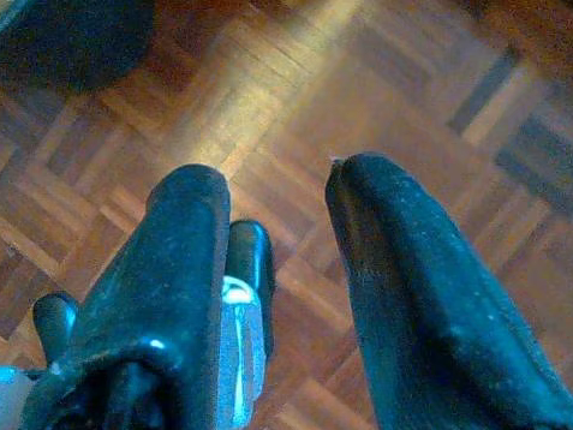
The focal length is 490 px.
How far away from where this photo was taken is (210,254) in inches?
2.56

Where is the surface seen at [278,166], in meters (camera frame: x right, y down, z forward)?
(-0.013, -0.065, 0.651)

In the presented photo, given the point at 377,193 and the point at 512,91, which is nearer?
the point at 377,193

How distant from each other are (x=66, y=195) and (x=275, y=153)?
30.4cm

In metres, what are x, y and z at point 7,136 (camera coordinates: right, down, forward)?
(-0.403, -0.113, 0.681)

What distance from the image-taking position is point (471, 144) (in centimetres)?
63.7

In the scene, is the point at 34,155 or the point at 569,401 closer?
the point at 569,401

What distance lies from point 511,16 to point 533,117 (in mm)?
132

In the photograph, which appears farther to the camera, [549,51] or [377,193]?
[549,51]

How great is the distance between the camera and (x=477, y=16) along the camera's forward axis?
2.032 feet

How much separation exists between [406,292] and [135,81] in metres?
0.663

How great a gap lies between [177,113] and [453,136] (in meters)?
0.371

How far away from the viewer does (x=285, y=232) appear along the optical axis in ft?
2.156

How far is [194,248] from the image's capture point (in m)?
0.063

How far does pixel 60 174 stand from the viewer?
0.676 meters

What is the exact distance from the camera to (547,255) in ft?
2.114

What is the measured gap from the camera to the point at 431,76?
0.629 m

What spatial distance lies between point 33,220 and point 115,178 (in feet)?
0.466

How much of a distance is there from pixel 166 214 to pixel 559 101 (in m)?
0.685

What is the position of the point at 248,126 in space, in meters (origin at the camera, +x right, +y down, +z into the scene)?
(-0.054, -0.119, 0.650)

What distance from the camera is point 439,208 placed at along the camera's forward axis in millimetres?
73
